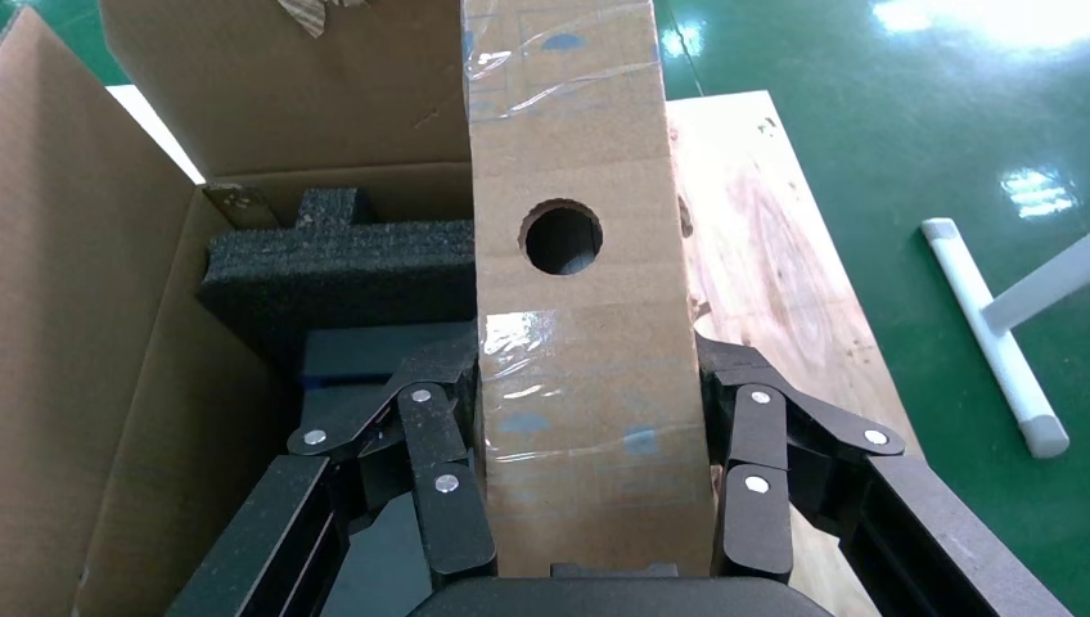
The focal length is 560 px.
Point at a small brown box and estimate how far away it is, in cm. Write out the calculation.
Position in the image: (566, 321)
Edge pixels: (476, 299), (685, 276)
Span in the image = √((685 - 476)² + (299 - 276)²) = 210 px
Real span ≈ 4.8 cm
Distance from the camera = focal length × real span / span in the image = 560 × 4.8 / 210 = 12.8 cm
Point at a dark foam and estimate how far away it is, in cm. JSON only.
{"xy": [346, 265], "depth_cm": 39.0}
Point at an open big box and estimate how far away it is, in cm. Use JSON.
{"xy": [77, 387], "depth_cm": 29.4}
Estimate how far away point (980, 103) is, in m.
1.44
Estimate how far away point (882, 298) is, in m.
1.19
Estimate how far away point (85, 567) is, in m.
0.29
